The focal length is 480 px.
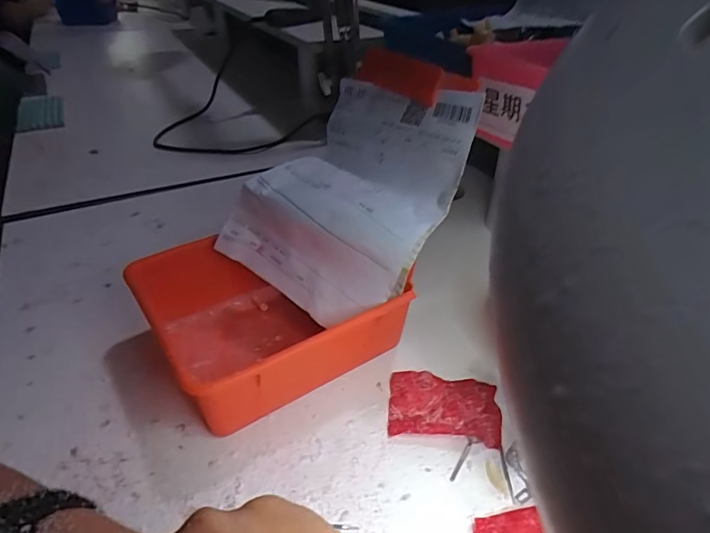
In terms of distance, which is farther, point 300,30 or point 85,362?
point 300,30

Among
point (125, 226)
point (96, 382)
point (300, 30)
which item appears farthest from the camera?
point (300, 30)

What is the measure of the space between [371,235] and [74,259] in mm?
336

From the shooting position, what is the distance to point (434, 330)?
0.426 meters

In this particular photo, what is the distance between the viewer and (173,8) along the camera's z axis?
1.585 metres

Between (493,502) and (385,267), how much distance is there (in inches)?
6.21

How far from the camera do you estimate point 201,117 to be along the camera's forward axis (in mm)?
837

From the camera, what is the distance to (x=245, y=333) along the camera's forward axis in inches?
16.04

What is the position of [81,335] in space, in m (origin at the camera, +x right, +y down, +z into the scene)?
(-0.227, 0.057, 0.401)

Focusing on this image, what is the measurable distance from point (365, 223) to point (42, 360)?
0.906ft

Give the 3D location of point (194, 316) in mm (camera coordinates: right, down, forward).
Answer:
(-137, 42, 415)

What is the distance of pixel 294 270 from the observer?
0.378 meters

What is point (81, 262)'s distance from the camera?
1.595 ft

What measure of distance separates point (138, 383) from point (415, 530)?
22.2 centimetres

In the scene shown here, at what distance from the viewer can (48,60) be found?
116.8 cm

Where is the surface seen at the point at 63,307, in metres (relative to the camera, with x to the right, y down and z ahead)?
(-0.259, 0.036, 0.429)

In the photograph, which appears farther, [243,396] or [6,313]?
[6,313]

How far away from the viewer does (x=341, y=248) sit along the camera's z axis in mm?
341

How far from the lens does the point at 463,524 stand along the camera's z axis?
28.2 cm

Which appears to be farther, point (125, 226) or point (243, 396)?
point (125, 226)

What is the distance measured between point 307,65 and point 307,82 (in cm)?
5.9

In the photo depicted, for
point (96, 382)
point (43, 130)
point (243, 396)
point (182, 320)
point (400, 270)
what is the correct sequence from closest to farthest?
point (243, 396) → point (400, 270) → point (96, 382) → point (182, 320) → point (43, 130)

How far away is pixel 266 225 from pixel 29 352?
21.5 cm
